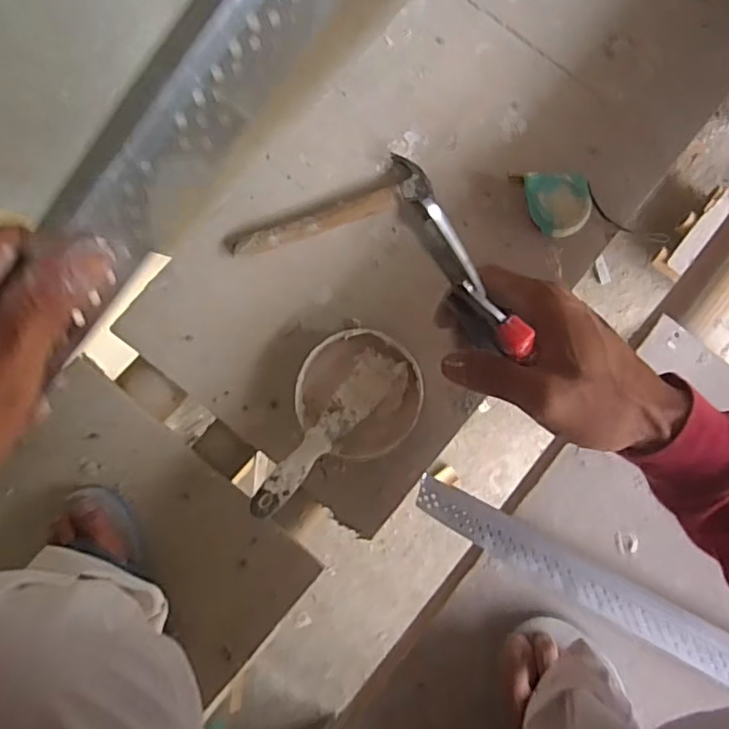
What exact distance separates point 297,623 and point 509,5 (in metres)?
2.101

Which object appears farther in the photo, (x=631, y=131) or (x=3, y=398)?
(x=631, y=131)

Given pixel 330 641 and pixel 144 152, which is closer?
pixel 144 152

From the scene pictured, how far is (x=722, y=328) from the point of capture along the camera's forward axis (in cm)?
49.8

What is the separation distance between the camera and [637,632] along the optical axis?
493 millimetres

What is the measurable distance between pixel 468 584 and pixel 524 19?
686 millimetres

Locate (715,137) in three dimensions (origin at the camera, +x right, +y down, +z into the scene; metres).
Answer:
(1.365, -0.877, 1.939)

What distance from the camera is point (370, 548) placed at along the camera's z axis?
7.043ft

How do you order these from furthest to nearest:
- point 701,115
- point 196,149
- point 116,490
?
point 116,490, point 701,115, point 196,149

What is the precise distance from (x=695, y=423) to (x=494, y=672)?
336 millimetres

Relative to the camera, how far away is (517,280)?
0.304 meters

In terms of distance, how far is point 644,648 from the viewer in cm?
49.3

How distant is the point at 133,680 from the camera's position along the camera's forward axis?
0.383m

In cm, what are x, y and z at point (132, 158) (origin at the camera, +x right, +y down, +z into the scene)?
(-8.0, -7.5, 21.1)

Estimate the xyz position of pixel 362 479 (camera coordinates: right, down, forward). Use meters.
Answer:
(0.007, 0.129, 0.733)

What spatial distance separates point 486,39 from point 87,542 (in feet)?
2.606

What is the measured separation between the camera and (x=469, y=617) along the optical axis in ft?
1.749

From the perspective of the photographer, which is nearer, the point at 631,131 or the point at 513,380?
the point at 513,380

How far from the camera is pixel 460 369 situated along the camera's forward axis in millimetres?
305

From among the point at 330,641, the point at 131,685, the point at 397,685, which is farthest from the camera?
the point at 330,641

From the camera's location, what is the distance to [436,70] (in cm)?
70.9

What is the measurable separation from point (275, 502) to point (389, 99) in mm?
510

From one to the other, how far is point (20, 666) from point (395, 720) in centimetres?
31.8
